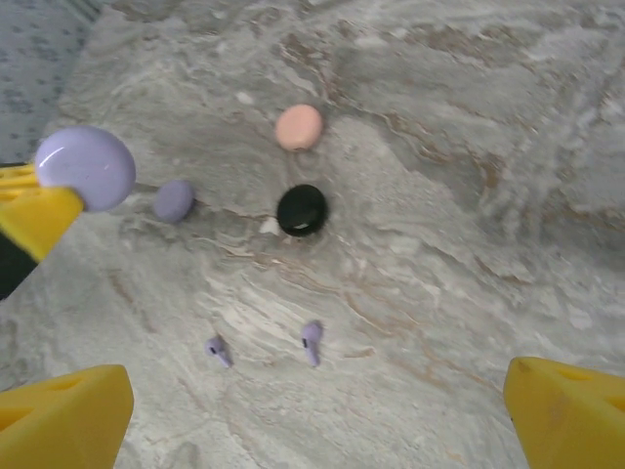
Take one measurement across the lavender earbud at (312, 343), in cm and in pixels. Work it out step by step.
True size ≈ 3.5 cm
Edges: (312, 321), (312, 365)
Apparent size = 365 − 321 = 44 px
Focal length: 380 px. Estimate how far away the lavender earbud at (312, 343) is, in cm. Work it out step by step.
Depth = focal length × true size ÷ apparent size = 380 × 3.5 ÷ 44 = 30.2 cm
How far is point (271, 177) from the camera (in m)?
0.392
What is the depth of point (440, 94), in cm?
33.8
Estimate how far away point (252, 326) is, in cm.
34.4
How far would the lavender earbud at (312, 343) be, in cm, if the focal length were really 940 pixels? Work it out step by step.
Depth = focal length × true size ÷ apparent size = 940 × 3.5 ÷ 44 = 74.8 cm
